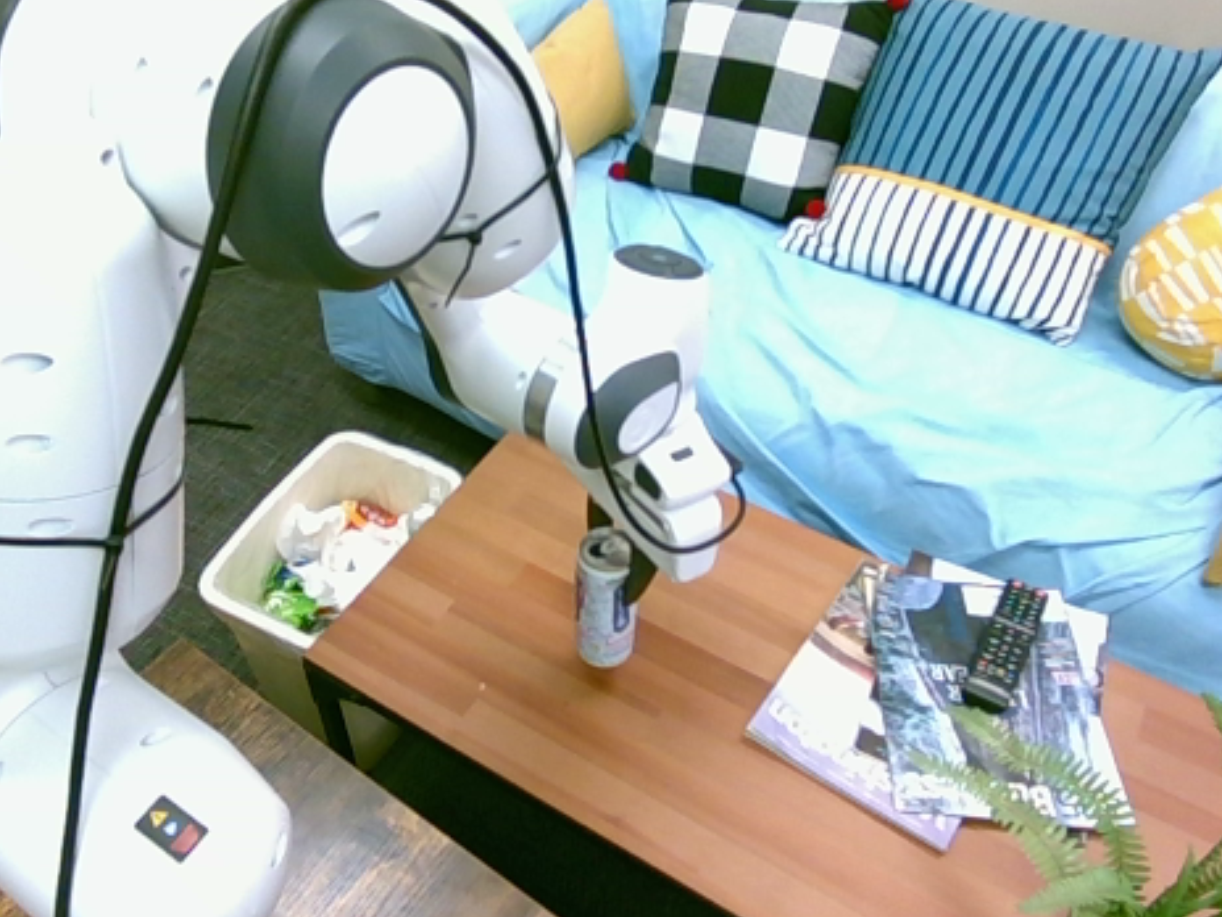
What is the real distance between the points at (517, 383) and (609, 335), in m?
0.073
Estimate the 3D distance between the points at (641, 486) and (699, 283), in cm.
16.8
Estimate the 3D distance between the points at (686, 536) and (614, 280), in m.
0.213
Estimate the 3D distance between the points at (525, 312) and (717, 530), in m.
0.241
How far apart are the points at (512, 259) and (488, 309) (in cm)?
22.2
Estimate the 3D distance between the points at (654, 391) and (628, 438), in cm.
3.8
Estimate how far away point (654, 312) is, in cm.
74.2
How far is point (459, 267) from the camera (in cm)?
53.9
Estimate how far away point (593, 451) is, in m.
0.732
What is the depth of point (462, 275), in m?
0.546
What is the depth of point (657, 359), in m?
0.738
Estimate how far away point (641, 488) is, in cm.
84.4
